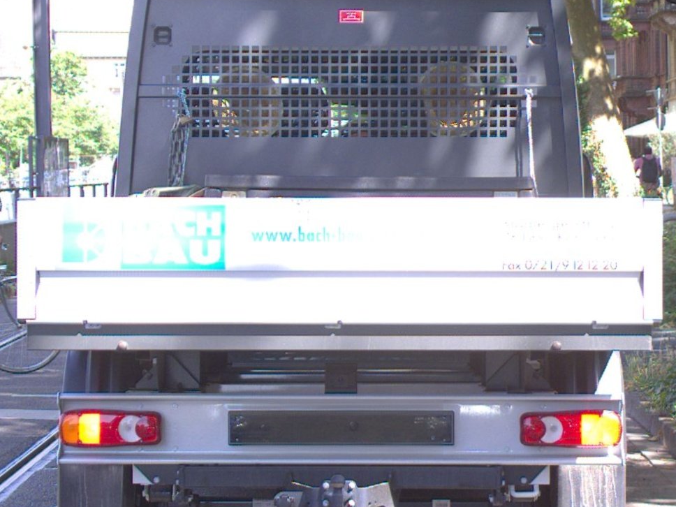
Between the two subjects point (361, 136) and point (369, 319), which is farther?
point (361, 136)

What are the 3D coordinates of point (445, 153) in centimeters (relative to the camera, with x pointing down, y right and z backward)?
(-42, 45, -1008)

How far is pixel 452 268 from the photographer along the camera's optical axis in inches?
302

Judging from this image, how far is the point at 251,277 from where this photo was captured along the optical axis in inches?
304

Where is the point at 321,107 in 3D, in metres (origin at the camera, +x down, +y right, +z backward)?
(-0.61, -0.07, -10.05)

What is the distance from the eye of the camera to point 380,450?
26.9 feet

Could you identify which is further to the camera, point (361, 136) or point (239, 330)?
point (361, 136)

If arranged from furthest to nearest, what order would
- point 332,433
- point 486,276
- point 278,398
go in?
point 278,398, point 332,433, point 486,276

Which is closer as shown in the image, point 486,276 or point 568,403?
point 486,276

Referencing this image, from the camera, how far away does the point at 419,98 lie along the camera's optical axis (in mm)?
10048

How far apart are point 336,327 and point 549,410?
87cm

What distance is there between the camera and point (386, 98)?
999cm

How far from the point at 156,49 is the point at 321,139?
2.59 feet

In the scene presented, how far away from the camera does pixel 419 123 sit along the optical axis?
10052 millimetres

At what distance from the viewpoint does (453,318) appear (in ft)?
25.2

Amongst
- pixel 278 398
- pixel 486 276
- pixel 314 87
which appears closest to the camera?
pixel 486 276

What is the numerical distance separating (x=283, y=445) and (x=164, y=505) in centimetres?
48

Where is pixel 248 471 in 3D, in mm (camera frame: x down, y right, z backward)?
(727, -299, -8067)

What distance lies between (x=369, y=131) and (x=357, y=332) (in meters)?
2.52

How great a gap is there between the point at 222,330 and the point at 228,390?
155 cm

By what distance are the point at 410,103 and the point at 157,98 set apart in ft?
3.49

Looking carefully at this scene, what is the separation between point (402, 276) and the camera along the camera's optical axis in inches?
302

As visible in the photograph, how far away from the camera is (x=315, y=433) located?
26.9 feet
